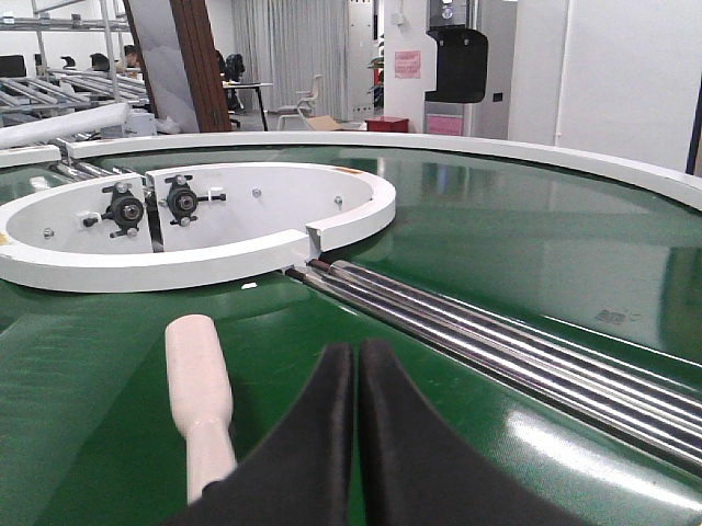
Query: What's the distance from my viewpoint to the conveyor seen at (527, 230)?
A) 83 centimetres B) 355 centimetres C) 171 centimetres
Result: A) 83 centimetres
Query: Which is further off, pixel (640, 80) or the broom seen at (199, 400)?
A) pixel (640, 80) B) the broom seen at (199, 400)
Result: A) pixel (640, 80)
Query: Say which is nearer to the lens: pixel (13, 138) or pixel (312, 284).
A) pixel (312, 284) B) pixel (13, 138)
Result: A) pixel (312, 284)
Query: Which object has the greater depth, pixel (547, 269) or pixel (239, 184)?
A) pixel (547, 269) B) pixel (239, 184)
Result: B) pixel (239, 184)
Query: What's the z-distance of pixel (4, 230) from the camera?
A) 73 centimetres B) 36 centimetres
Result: A) 73 centimetres
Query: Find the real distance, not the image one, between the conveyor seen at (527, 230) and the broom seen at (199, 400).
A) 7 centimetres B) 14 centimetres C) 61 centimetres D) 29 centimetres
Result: C) 61 centimetres
